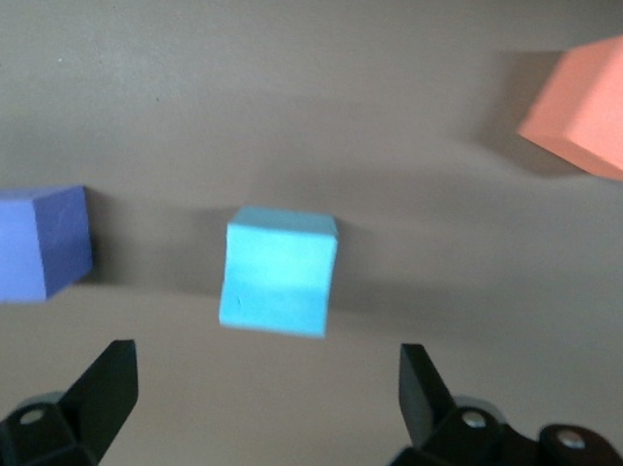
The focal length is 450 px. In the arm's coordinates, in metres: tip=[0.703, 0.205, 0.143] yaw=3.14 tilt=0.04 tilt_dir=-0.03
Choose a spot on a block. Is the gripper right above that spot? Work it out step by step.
Block: pixel (278, 271)
Spot straight below the gripper: (288, 275)
Offset right in the image ≈ -0.006 m
Offset up in the image ≈ 0.002 m
Image right, in the arm's axes = (cos(yaw), sin(yaw)) = (cos(3.14), sin(3.14)) = (-1.000, 0.002)
Image up, in the arm's axes = (-sin(yaw), cos(yaw)) = (-0.002, -1.000)
Move = offset right · image right + offset up · image up = -0.006 · (-1.000, 0.002) + 0.002 · (-0.002, -1.000) = (0.006, -0.002) m
Target = tip + move = (0.703, 0.205) + (0.006, -0.002) = (0.709, 0.203) m
Length of the move = √(0.006² + (-0.002)²) = 0.006 m
Lined up (within 0.02 m)? 0.006 < 0.02, so yes
